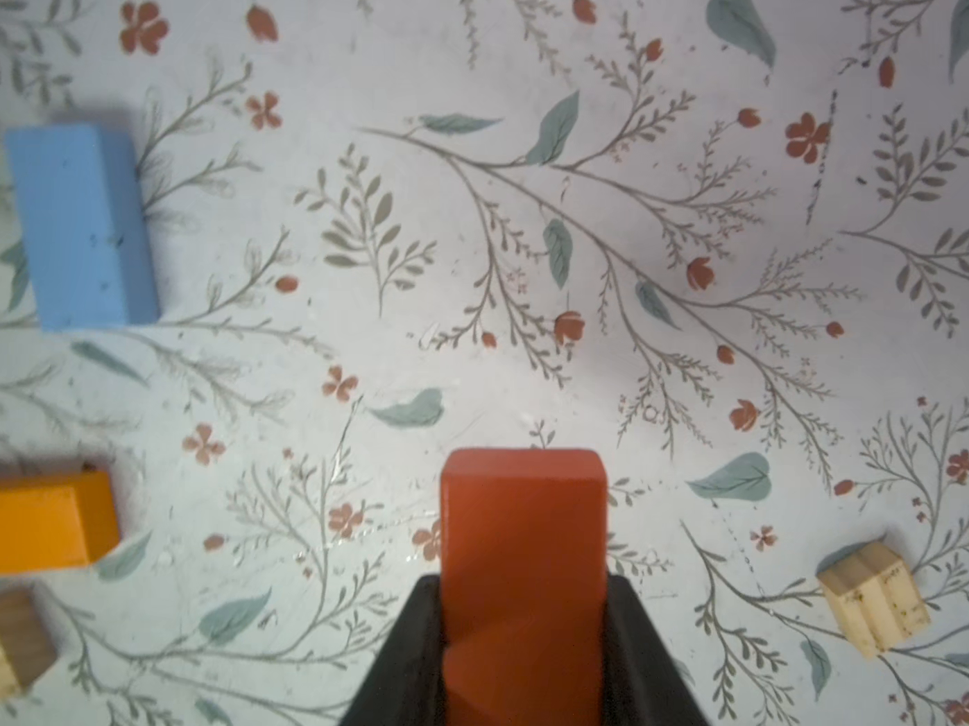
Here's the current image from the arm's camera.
I'm wondering whether the grooved tan block at column 872, row 598 is less wide than 7.5 centimeters.
[A] No
[B] Yes
=> [B]
Order the red-orange block at column 521, row 500 and the grooved tan block at column 872, row 598 by distance to the camera: which is closest?
[A] the red-orange block
[B] the grooved tan block
=> [A]
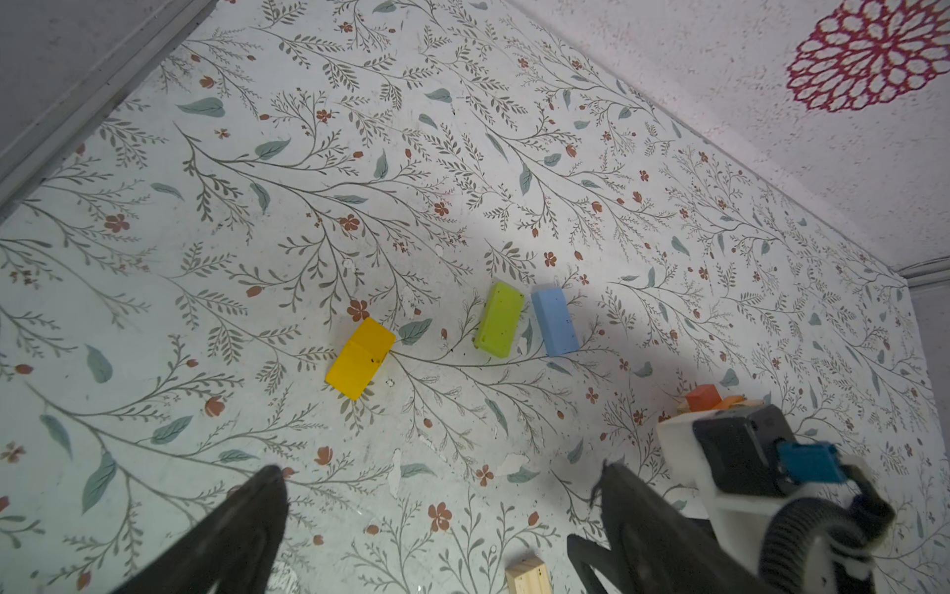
Order the orange block at column 704, row 399 and the yellow block at column 361, row 357 by distance to the camera: which is closest?
[A] the yellow block
[B] the orange block
=> [A]
